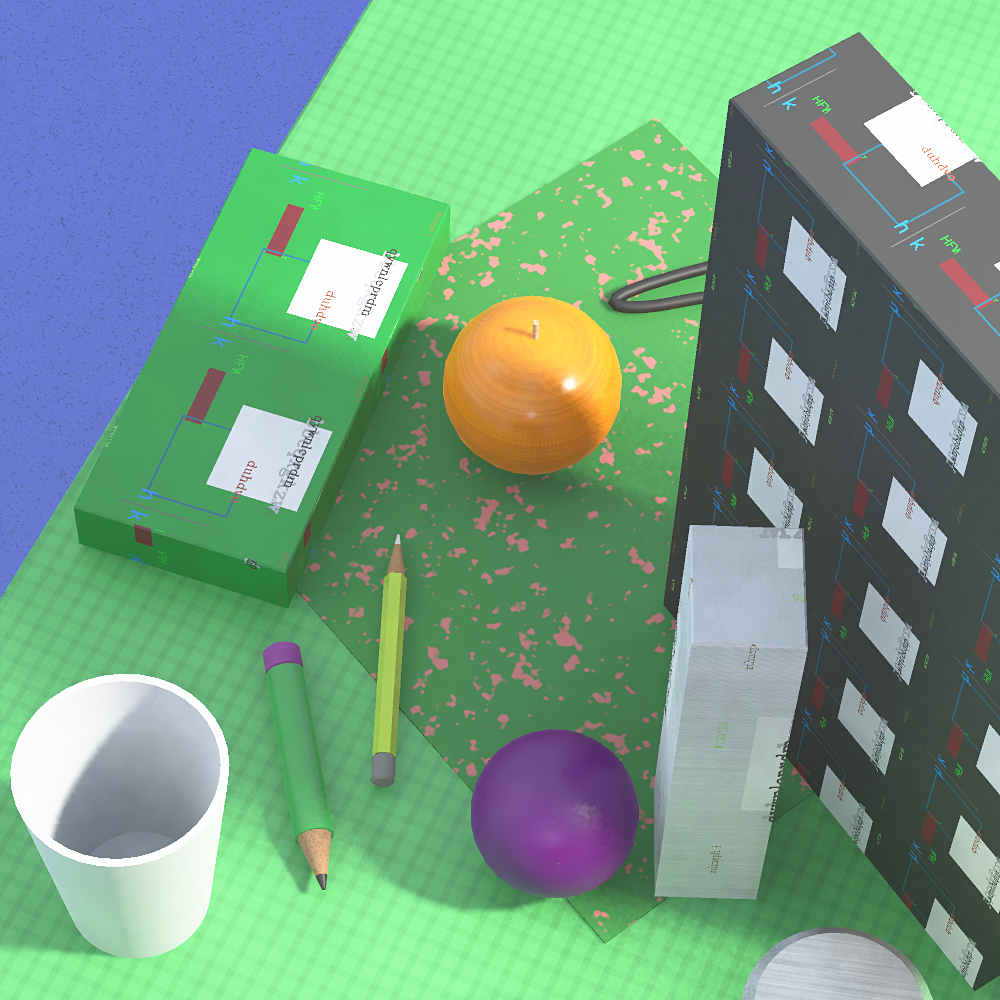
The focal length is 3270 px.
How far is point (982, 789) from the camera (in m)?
1.143
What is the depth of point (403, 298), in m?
1.370
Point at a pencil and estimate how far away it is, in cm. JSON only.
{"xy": [389, 671], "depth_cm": 129.6}
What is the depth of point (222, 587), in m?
1.324
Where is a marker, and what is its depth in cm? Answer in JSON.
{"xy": [299, 755], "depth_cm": 126.9}
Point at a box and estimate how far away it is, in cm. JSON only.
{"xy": [265, 378], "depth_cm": 134.7}
